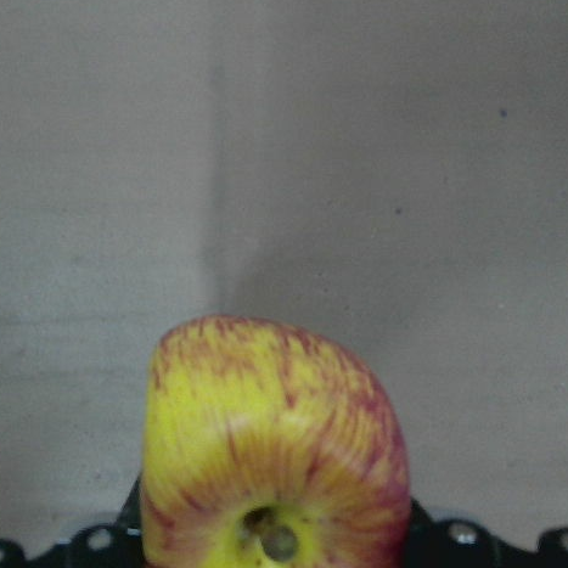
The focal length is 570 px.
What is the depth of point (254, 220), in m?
0.197
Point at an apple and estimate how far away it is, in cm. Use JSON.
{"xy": [276, 455], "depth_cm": 10.6}
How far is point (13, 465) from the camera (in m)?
0.209
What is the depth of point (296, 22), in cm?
18.9
